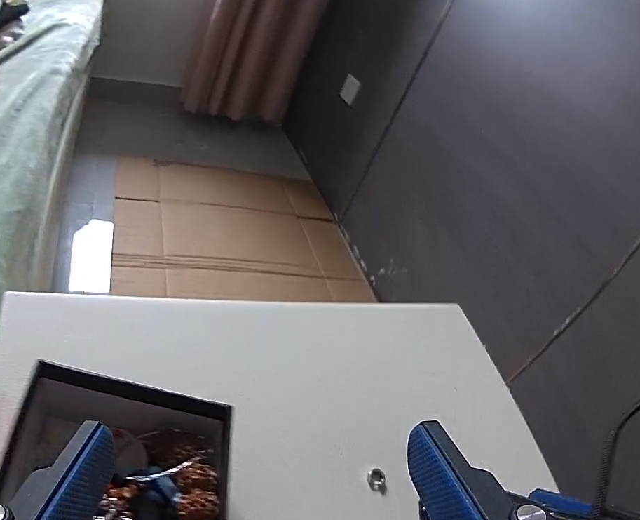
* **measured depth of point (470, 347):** 41 cm
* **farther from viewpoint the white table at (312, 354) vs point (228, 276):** point (228, 276)
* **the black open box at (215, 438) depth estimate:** 20 cm
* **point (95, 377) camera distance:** 18 cm
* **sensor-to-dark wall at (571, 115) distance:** 67 cm
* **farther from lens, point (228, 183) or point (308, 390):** point (228, 183)
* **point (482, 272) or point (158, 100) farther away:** point (158, 100)
